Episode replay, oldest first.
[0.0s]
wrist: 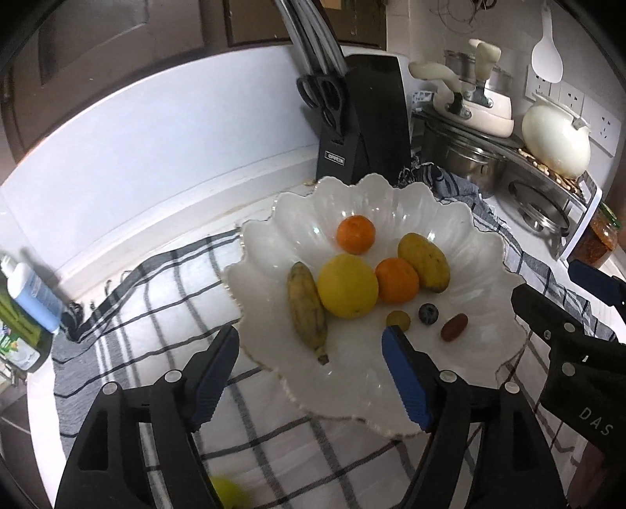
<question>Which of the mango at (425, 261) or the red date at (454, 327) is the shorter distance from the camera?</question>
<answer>the red date</answer>
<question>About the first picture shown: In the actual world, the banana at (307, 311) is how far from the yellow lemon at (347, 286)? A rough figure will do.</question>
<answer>4 centimeters</answer>
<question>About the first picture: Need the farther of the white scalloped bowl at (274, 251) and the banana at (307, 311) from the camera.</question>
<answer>the white scalloped bowl</answer>
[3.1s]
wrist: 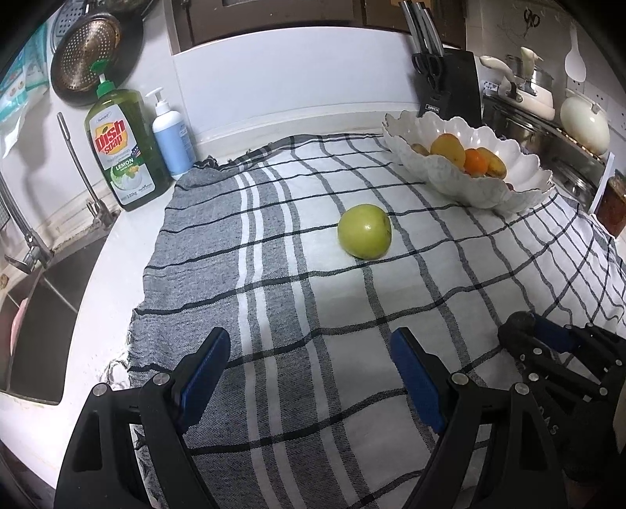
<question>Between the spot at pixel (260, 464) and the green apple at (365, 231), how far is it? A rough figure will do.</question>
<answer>19 centimeters</answer>
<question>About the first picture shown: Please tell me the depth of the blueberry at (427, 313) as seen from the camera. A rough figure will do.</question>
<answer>21 centimeters</answer>
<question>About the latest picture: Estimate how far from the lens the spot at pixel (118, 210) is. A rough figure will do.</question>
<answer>37 centimeters</answer>
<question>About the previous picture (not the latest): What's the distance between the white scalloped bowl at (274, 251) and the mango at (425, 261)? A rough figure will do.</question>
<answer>16 centimeters</answer>
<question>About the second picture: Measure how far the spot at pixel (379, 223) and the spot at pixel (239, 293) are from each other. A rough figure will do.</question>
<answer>13 centimeters</answer>
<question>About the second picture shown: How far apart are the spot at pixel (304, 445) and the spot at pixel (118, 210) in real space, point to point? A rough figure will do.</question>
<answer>52 centimeters</answer>
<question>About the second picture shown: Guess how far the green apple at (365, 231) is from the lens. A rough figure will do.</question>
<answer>19 centimeters</answer>
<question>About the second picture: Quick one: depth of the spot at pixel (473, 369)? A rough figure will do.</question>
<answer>14 centimeters</answer>
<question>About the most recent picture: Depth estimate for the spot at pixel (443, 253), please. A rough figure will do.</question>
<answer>21 centimeters</answer>
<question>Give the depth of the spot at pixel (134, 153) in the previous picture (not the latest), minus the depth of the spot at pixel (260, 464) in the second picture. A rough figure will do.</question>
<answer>12 centimeters</answer>
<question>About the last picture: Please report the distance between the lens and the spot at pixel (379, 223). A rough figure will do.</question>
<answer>19 centimeters</answer>
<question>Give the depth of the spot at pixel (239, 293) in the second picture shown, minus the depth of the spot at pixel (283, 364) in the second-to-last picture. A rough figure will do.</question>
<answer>4 centimeters</answer>
